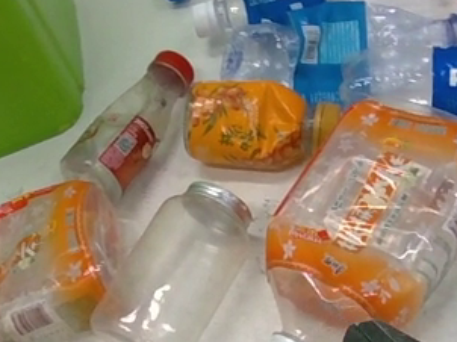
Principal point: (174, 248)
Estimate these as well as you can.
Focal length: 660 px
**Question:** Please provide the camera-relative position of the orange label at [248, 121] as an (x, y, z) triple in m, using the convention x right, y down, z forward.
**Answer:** (0.055, -0.096, 0.497)

